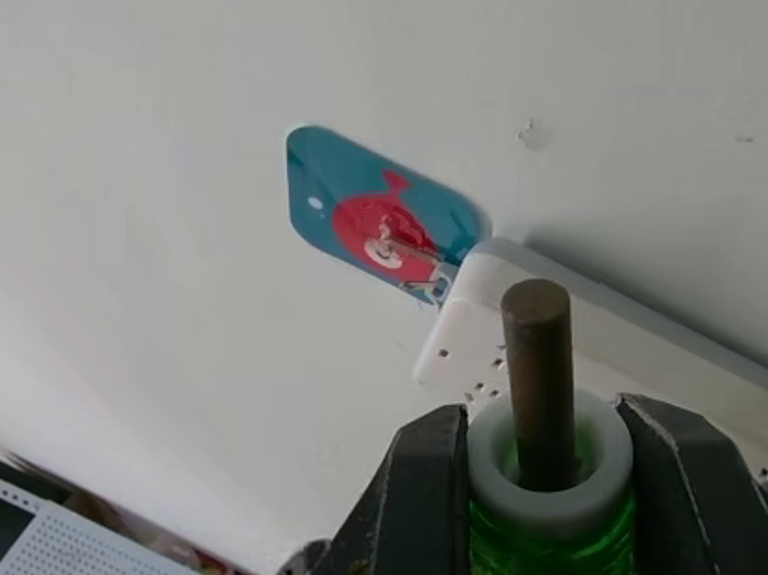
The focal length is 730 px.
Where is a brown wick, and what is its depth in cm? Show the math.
Position in the image: (533, 361)
Opposite edges: (535, 279), (544, 490)
Span in the image = √((544 − 535)² + (490 − 279)²) = 211 px
True span ≈ 2.5 cm
Distance = focal length × true span / span in the image = 730 × 2.5 / 211 = 8.6 cm
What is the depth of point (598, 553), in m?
0.085
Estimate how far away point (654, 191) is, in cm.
21.5
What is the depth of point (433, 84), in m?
0.219
